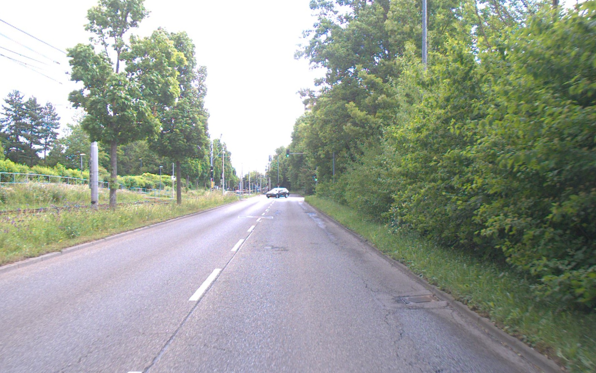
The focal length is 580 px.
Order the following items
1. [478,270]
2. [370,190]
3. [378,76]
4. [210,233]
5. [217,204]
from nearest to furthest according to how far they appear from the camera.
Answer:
[478,270]
[210,233]
[370,190]
[378,76]
[217,204]

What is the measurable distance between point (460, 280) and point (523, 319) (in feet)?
6.89

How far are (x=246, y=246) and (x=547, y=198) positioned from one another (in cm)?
932

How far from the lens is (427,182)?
1150 cm

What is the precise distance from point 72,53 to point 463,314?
1739cm

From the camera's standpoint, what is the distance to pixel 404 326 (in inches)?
256

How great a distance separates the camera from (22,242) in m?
11.7

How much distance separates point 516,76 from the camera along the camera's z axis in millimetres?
6017

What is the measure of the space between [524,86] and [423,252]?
4854 millimetres

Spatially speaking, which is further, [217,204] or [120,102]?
[217,204]

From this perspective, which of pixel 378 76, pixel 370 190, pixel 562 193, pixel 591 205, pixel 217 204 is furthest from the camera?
pixel 217 204

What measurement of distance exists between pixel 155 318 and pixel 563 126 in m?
4.77

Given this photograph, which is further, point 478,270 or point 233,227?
point 233,227

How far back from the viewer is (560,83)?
570 centimetres

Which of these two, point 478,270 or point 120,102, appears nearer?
point 478,270

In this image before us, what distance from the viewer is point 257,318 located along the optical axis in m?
6.85

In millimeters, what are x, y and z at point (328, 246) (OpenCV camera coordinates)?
(830, 1537, 15445)

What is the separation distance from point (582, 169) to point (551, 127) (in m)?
1.03

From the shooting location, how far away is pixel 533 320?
226 inches

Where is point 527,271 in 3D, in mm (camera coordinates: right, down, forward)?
(2686, 947, 6717)

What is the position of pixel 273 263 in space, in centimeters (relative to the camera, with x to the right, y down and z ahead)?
(-50, 151, 1179)

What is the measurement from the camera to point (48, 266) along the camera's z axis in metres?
10.9

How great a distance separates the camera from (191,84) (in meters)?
33.4
